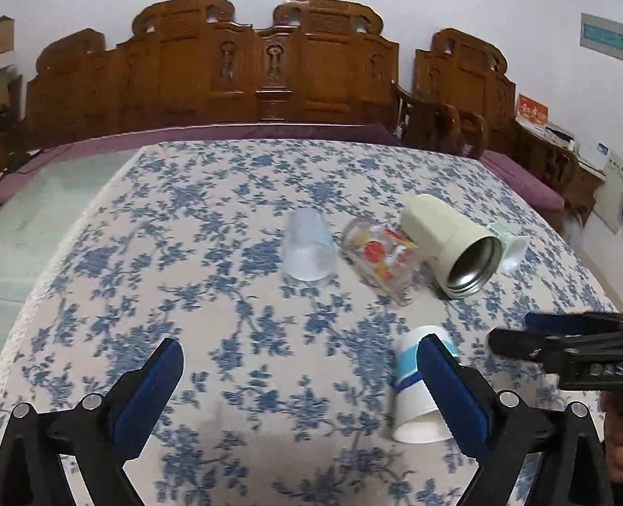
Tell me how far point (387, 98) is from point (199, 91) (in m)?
0.900

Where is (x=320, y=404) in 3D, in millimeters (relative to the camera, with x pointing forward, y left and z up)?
(218, -9, -125)

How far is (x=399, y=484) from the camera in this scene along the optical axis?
0.165 m

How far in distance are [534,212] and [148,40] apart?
167.1cm

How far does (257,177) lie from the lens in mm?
519

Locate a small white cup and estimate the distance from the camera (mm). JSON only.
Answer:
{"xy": [515, 250], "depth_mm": 362}

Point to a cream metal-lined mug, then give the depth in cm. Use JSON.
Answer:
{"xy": [453, 245], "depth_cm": 29.0}

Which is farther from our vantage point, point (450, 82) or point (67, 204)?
point (450, 82)

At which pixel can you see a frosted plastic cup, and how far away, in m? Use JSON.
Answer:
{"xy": [307, 248], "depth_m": 0.312}

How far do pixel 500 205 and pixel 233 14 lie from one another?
1.347m

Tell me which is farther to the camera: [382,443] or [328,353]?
[328,353]

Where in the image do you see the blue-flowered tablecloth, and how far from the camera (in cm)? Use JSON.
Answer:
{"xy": [207, 229], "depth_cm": 38.7}

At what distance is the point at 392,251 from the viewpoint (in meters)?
0.295

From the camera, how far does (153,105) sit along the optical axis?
1.116 metres

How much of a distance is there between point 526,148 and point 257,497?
1826 millimetres

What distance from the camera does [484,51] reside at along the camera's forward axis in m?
1.123

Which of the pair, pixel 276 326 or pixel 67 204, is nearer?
pixel 276 326

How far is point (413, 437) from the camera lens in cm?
19.7

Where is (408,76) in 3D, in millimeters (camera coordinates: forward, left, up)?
(1248, -510, 913)

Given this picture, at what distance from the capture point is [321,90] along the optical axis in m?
1.207

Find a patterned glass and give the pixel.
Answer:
[385,262]

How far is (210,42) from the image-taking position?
103.0 cm
